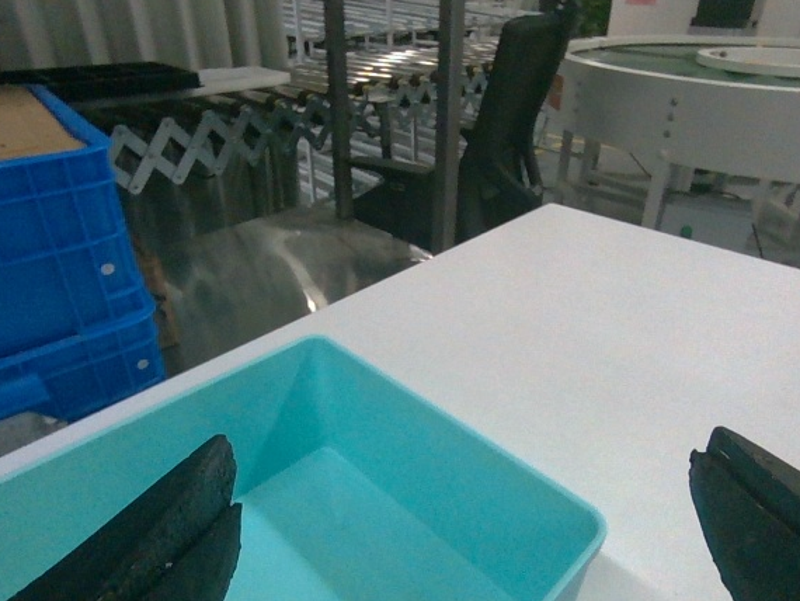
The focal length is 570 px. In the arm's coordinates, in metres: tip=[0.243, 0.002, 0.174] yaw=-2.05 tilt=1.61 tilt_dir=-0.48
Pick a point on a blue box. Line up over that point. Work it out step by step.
Blue box: pixel (423, 428)
Where the gripper would land: below the picture
Error right in the picture: about -0.006 m
Error up in the picture: about 0.192 m
Picture right, in the arm's axes = (cos(yaw), sin(yaw)) = (cos(-2.05), sin(-2.05)) = (-0.461, -0.887)
Picture up, in the arm's axes = (-sin(yaw), cos(yaw)) = (0.887, -0.461)
Move = error right * picture right + error up * picture up = -0.006 * (-0.461, -0.887) + 0.192 * (0.887, -0.461) = (0.173, -0.083) m
Goal = tip + move = (0.243, 0.002) + (0.173, -0.083) = (0.416, -0.081) m
Length of the move = sqrt(0.173^2 + (-0.083)^2) = 0.192 m
Lined up already (within 0.02 m)? 0.192 >= 0.02, so no
